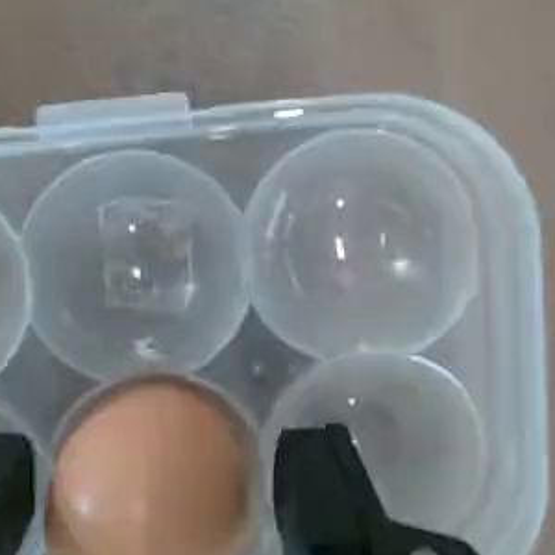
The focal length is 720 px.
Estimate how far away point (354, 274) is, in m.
0.163
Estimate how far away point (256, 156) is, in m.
0.148
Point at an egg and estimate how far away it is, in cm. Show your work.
Pixel: (148, 505)
Edge pixels: (49, 496), (250, 515)
Apparent size = sqrt((250 - 49)^2 + (515 - 496)^2) = 202 px
True size ≈ 4.1 cm
Depth = focal length * true size / apparent size = 720 * 4.1 / 202 = 14.6 cm
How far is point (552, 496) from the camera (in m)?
0.184
